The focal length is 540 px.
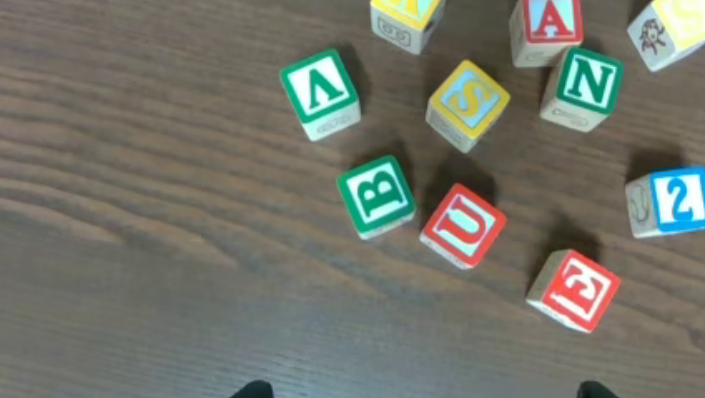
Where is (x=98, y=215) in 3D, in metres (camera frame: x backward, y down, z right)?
(-0.294, 0.009, -0.129)

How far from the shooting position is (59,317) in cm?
28.7

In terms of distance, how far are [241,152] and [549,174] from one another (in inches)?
6.46

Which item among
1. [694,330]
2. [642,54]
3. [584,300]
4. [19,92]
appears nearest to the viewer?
[584,300]

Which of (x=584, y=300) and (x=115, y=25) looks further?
(x=115, y=25)

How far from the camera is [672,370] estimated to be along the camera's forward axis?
0.260 meters

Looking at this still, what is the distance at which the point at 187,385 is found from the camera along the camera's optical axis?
0.909 ft

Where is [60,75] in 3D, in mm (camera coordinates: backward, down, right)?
(-308, -65, -153)

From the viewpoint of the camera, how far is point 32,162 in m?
0.301

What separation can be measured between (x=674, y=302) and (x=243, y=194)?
235mm

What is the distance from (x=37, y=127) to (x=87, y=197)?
0.152ft

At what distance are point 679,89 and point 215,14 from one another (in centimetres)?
26.0

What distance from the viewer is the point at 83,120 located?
303 mm

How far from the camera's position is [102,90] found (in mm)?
305

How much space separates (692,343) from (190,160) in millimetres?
282

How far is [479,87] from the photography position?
0.260 meters

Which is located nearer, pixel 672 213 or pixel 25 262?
pixel 672 213

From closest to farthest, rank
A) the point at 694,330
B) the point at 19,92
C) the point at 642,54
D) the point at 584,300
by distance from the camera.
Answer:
the point at 584,300 < the point at 694,330 < the point at 642,54 < the point at 19,92

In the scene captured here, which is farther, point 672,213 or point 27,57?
point 27,57

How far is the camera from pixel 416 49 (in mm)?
289

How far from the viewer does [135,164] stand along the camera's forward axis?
0.297 m

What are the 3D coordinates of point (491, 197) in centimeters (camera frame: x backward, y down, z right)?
(-28.2, -0.1, 7.4)

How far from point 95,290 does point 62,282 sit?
0.057 feet
